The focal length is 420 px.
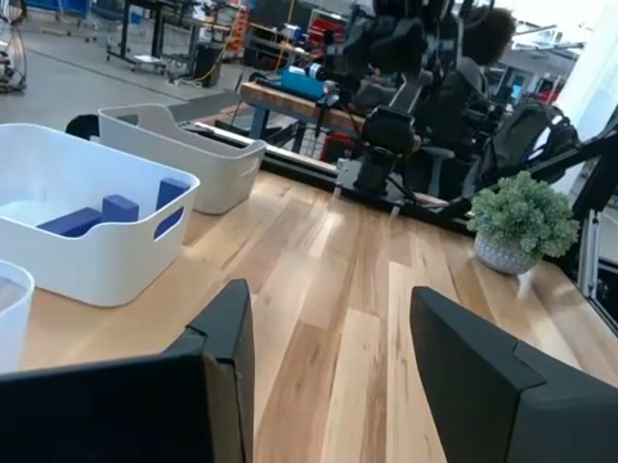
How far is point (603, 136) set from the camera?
0.653 meters

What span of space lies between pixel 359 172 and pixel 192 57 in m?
4.929

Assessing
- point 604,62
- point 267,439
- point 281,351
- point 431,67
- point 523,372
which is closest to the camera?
point 523,372

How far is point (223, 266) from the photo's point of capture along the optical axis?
44.0 cm

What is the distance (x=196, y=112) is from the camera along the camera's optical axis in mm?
4433

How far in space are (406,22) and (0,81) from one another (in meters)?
4.201

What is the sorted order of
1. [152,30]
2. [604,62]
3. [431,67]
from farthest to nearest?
[152,30], [604,62], [431,67]

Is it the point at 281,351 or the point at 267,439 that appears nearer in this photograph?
the point at 267,439

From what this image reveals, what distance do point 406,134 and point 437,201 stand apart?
16.6 centimetres

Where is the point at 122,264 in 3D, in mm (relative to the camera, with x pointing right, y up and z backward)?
(-141, -25, -323)

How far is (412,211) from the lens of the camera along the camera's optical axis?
2.447 feet

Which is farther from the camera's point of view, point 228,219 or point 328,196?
point 328,196

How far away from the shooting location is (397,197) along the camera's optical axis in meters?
0.756

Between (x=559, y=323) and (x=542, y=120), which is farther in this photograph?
(x=542, y=120)

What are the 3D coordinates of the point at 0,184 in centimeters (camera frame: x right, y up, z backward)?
(-30.3, 4.6, -41.9)

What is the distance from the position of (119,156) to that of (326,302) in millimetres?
256

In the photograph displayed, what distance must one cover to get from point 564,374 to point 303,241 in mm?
490

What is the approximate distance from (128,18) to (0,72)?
5.988ft

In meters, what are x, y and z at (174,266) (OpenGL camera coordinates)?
(-0.132, -0.035, -0.417)

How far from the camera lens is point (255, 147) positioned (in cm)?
63.7

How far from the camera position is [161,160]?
524 millimetres

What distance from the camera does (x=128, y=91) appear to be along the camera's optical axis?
4548 mm

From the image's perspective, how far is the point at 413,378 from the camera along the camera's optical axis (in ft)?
1.172
